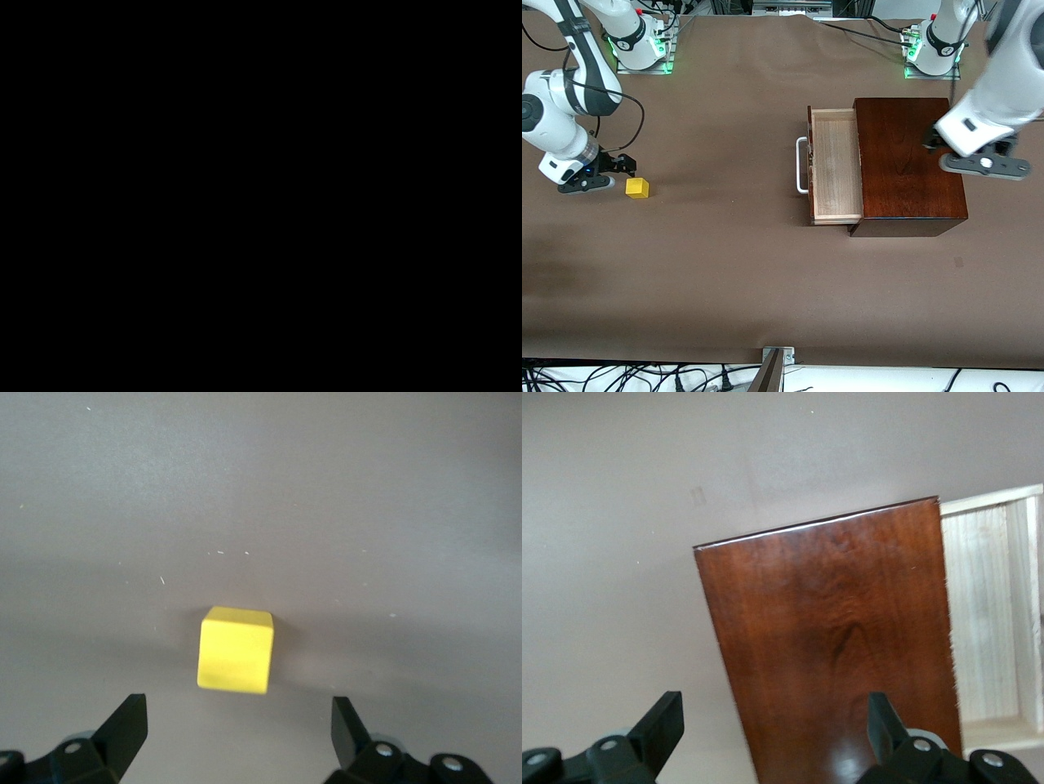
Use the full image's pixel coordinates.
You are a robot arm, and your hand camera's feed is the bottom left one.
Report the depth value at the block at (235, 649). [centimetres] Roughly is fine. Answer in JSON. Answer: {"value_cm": 22}
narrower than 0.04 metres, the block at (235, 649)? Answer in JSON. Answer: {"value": false}
